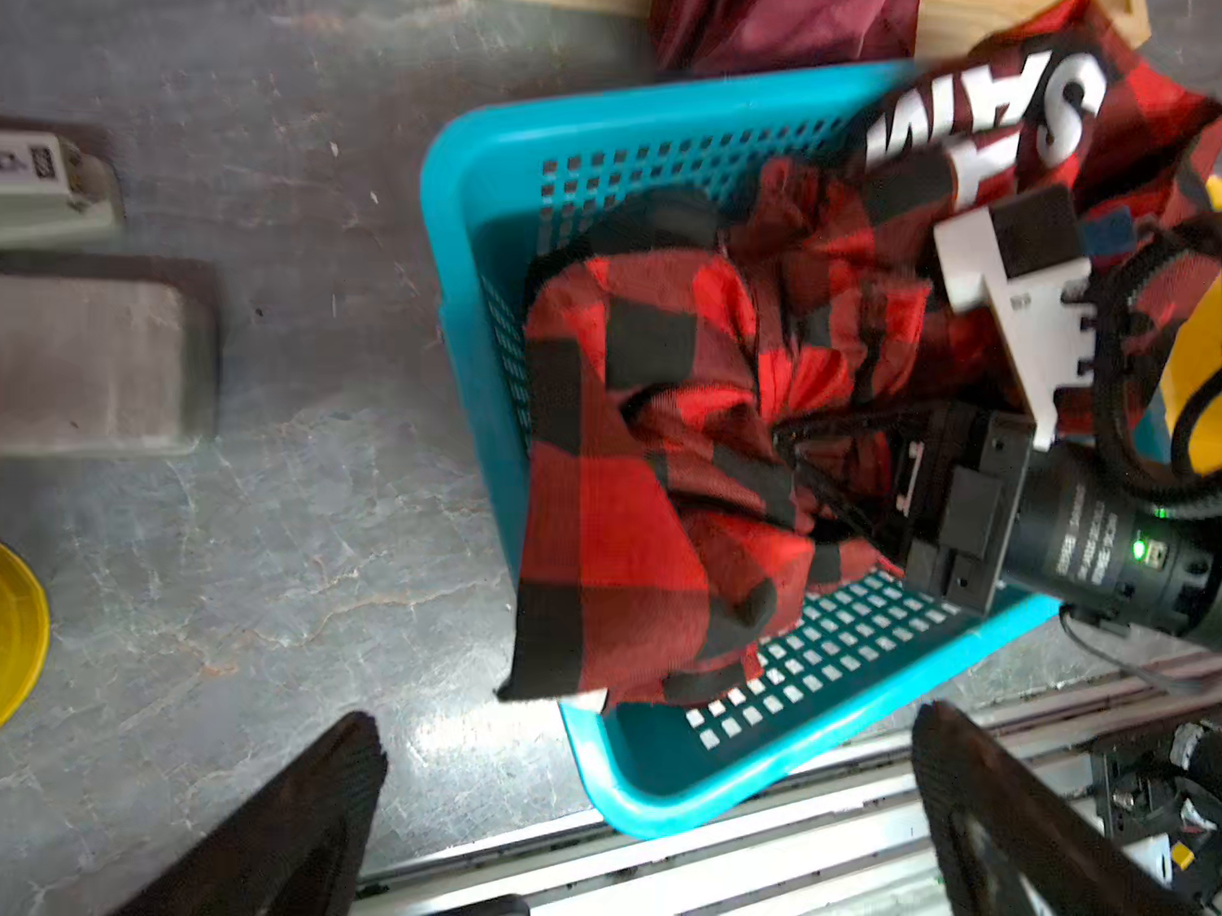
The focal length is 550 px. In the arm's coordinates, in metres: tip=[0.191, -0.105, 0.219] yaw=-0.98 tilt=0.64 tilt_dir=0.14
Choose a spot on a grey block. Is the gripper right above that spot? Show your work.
Grey block: pixel (27, 364)
Going straight down, the gripper lands at: (595, 658)
Gap right in the picture: about -0.196 m
Gap up in the picture: about 0.085 m
Picture right, in the arm's axes = (cos(yaw), sin(yaw)) = (cos(-0.98), sin(-0.98)) = (0.557, -0.830)
Picture up, in the arm's axes = (-sin(yaw), cos(yaw)) = (0.830, 0.557)
Move = gap right * picture right + gap up * picture up = -0.196 * (0.557, -0.830) + 0.085 * (0.830, 0.557) = (-0.039, 0.210) m
New position = tip + move = (0.191, -0.105) + (-0.039, 0.210) = (0.152, 0.105) m
Length of the move = sqrt((-0.039)^2 + 0.210^2) = 0.214 m
Lined up (within 0.02 m)? 0.214 >= 0.02, so no
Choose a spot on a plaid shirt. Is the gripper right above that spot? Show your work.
Plaid shirt: pixel (635, 481)
Going straight down, the gripper lands at: (595, 658)
Gap right in the picture: about 0.013 m
Gap up in the picture: about 0.041 m
Picture right, in the arm's axes = (cos(yaw), sin(yaw)) = (cos(-0.98), sin(-0.98)) = (0.557, -0.830)
Picture up, in the arm's axes = (-sin(yaw), cos(yaw)) = (0.830, 0.557)
Move = gap right * picture right + gap up * picture up = 0.013 * (0.557, -0.830) + 0.041 * (0.830, 0.557) = (0.041, 0.012) m
New position = tip + move = (0.191, -0.105) + (0.041, 0.012) = (0.232, -0.093) m
Length of the move = sqrt(0.041^2 + 0.012^2) = 0.043 m
Lined up (within 0.02 m)? 0.043 >= 0.02, so no
